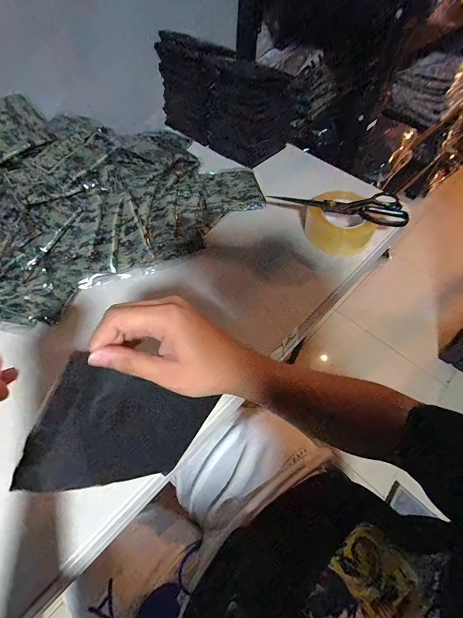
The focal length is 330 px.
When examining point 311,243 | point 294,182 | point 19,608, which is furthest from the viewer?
point 294,182

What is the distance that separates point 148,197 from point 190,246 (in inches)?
4.35

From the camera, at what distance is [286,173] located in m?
0.853

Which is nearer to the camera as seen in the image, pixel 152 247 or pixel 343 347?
pixel 152 247

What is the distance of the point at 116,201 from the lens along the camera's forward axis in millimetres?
545

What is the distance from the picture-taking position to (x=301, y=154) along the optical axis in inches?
31.15

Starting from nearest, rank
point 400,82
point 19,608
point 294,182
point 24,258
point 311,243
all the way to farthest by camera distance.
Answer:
point 19,608, point 24,258, point 311,243, point 294,182, point 400,82

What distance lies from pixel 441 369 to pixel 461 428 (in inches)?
42.20

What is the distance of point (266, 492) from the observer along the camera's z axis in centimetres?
50.7

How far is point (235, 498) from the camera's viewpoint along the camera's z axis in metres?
0.504

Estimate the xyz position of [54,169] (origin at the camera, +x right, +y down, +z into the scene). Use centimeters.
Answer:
(-28.2, -22.3, 52.4)

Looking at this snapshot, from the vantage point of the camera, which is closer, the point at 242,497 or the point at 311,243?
the point at 242,497

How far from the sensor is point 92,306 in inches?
20.66

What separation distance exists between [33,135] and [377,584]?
0.753 metres

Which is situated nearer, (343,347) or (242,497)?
(242,497)

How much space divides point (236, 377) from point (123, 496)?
0.780 ft

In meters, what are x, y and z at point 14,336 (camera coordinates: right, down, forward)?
(-0.320, 0.041, 0.485)

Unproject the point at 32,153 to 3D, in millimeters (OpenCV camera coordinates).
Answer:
(-318, -248, 523)

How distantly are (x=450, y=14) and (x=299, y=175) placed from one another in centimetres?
51.1

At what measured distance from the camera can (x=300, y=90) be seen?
0.884m

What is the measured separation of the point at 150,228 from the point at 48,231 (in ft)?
0.512

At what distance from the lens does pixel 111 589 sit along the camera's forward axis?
450 millimetres

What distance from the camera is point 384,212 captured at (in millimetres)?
591
